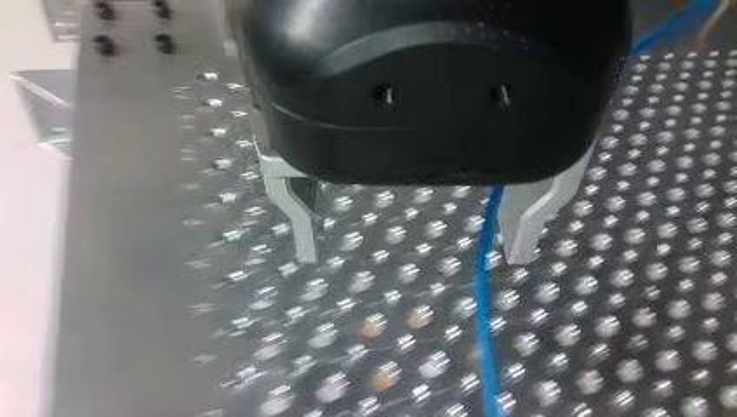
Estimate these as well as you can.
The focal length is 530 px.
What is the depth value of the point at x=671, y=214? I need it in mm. Maybe 274mm.
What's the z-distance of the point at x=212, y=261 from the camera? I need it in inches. Somewhere near 8.4in.
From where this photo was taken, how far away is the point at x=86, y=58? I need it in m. The camera is 0.267m from the point at x=86, y=58.
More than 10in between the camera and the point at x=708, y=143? yep
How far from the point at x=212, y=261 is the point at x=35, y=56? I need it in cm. Best guess: 22.2cm.
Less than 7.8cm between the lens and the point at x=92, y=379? nope
